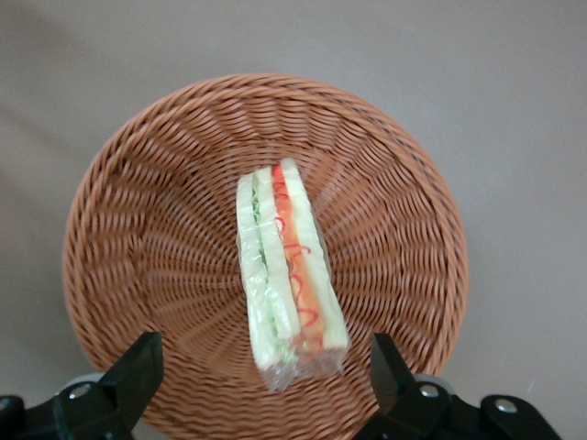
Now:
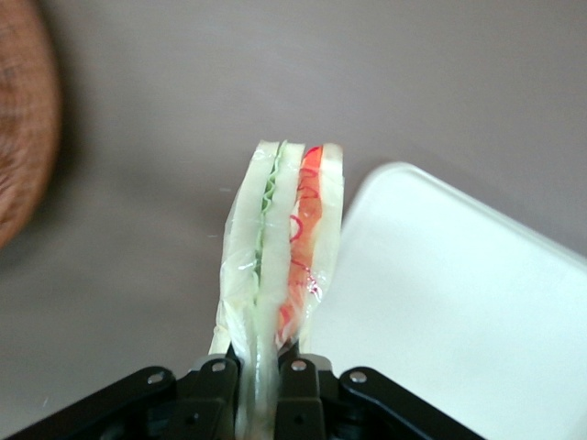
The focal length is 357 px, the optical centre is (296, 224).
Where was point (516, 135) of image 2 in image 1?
out of view
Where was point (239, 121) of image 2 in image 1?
[567, 332]
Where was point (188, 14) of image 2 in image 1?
[551, 238]
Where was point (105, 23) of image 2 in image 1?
[476, 238]
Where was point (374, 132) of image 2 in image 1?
out of view
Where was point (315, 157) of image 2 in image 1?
moved
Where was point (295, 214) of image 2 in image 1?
moved
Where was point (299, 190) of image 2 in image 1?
moved
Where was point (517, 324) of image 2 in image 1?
out of view
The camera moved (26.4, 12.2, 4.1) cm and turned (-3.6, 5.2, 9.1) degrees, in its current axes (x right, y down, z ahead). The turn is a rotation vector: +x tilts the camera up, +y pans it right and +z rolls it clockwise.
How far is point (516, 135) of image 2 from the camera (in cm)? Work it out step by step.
Same point in image 1: out of view, so can't triangulate
Estimated depth: about 31.3 cm
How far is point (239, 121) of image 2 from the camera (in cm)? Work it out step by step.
Same point in image 1: (567, 332)
Lens distortion: small
Without the rotation = (567, 332) rotated by (3.6, -5.2, -9.1) degrees = (527, 264)
Disparity in x = 527 - 239 = 288 px
Pixels from centre = 527 - 296 = 231 px
Depth = (focal length * move right - pixels from centre * move ahead) / disparity = (357 * 26.4 - 231 * 4.1) / 288 = (9424.8 - 947.1) / 288 = 8477.7 / 288 = 29.4 cm
